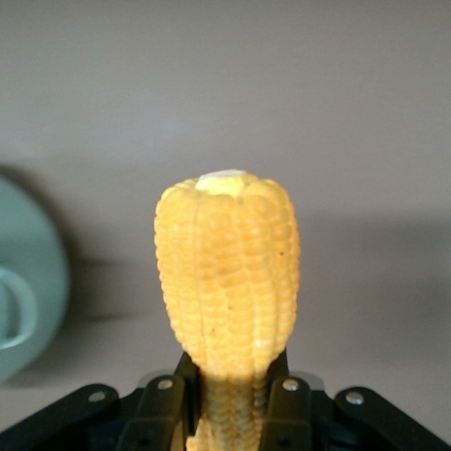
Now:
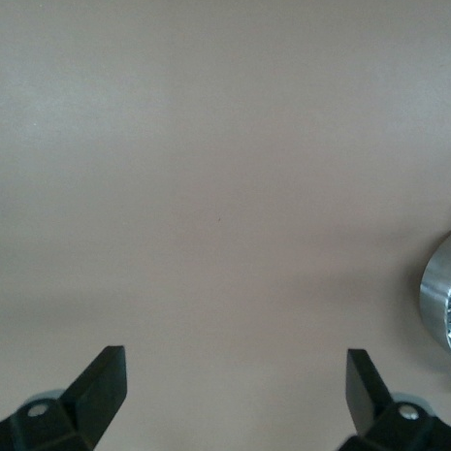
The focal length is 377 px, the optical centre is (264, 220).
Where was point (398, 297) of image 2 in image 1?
out of view
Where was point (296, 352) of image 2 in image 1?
out of view
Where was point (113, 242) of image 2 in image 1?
[375, 335]
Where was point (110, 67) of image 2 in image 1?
[389, 113]
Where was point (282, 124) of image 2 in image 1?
out of view
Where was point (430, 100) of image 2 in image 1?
out of view
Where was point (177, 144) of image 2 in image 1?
out of view
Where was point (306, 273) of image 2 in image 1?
out of view
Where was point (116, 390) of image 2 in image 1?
on the gripper
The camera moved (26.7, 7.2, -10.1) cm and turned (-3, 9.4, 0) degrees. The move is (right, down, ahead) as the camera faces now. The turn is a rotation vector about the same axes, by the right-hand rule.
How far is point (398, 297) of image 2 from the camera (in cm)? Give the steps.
In image 1: out of view, so can't triangulate
Depth ≈ 57.9 cm
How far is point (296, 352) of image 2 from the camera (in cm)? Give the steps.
In image 1: out of view, so can't triangulate
Depth ≈ 58.5 cm
